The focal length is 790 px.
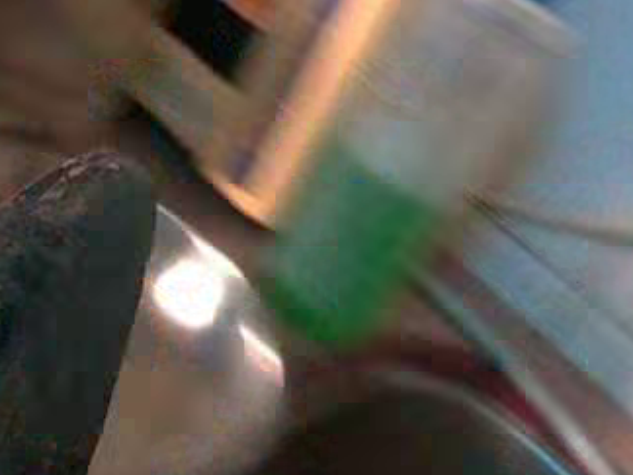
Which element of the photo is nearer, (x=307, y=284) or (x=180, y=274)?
(x=180, y=274)

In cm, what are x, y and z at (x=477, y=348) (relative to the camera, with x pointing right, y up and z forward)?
(8.7, -5.9, 43.2)

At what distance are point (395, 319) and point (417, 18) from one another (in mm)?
166

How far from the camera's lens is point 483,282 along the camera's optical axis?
50.7 centimetres

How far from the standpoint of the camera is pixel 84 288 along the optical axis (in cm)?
8.1

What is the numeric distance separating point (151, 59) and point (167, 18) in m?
0.02

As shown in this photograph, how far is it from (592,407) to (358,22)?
0.26 m

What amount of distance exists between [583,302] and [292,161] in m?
0.21

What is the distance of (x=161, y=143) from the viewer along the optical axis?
417 millimetres

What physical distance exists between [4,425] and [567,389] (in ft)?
1.39

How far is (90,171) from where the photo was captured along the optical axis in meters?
0.09

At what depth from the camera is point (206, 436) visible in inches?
9.39

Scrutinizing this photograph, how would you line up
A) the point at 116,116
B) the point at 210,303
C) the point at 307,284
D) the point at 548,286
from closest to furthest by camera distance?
the point at 210,303 < the point at 307,284 < the point at 116,116 < the point at 548,286

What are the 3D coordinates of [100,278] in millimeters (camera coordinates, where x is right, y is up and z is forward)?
(-23, -4, 86)

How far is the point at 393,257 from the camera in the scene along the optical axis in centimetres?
34.8

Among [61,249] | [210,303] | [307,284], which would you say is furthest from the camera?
[307,284]

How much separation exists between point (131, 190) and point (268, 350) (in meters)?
0.19

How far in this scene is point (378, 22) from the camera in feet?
1.08

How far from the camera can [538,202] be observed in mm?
481

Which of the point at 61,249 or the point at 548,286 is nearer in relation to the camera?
the point at 61,249

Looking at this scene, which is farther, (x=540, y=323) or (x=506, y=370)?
(x=540, y=323)

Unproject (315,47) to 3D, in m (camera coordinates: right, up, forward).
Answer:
(-0.001, 0.085, 0.347)

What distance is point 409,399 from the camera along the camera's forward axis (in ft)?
1.32
